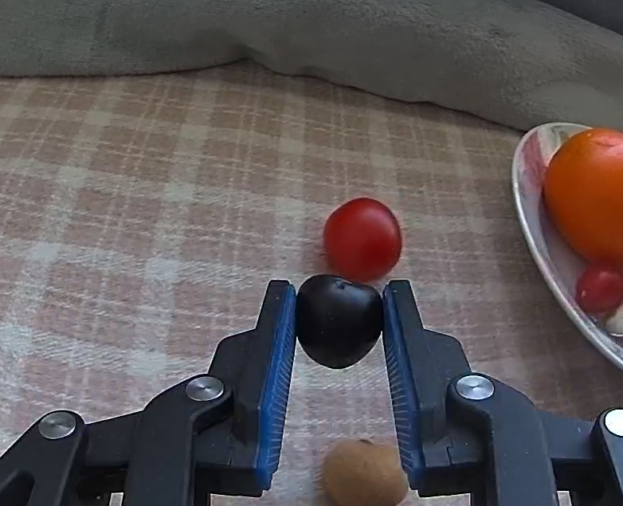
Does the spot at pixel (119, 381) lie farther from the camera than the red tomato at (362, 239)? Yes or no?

no

